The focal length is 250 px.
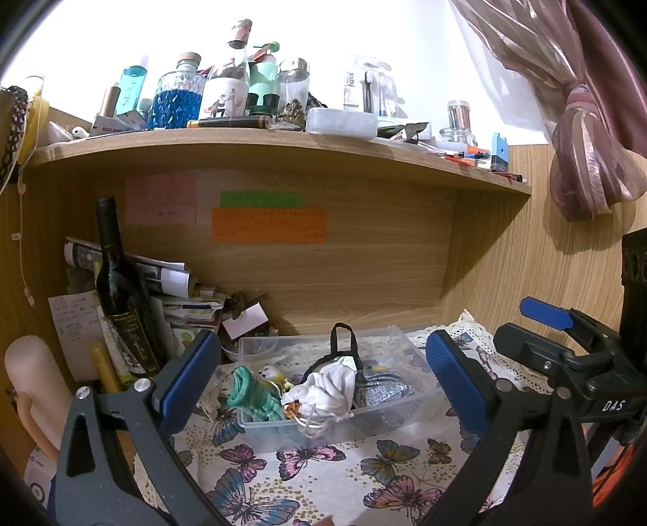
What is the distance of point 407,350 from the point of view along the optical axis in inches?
14.15

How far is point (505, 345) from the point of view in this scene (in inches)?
4.23

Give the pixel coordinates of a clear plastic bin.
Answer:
(263, 427)

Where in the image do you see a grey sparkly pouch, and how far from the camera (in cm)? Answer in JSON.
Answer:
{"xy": [382, 389], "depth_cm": 27.5}

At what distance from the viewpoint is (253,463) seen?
0.675ft

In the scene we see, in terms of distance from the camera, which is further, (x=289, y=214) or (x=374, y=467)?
(x=289, y=214)

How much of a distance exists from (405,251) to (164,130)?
1.600 feet

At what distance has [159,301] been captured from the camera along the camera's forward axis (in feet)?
0.90

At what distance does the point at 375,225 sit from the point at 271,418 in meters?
0.39

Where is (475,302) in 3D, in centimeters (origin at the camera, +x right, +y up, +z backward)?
(33.3, -8.7, -46.6)

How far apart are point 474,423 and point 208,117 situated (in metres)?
0.29

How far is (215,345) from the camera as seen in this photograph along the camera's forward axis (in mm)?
99

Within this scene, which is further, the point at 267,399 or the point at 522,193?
the point at 522,193

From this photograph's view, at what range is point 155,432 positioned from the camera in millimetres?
44

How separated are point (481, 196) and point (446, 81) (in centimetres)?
32.0

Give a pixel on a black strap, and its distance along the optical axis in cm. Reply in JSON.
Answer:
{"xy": [344, 340], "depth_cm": 38.1}

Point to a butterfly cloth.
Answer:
[307,478]

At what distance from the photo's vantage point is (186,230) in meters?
0.39

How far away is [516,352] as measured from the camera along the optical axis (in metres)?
0.10

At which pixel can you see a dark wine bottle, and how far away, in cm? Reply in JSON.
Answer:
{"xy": [121, 291], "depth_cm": 21.6}

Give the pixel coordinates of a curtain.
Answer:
(582, 121)

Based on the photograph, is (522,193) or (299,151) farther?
(522,193)

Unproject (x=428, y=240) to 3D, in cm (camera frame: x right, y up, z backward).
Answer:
(24.0, 4.9, -53.0)
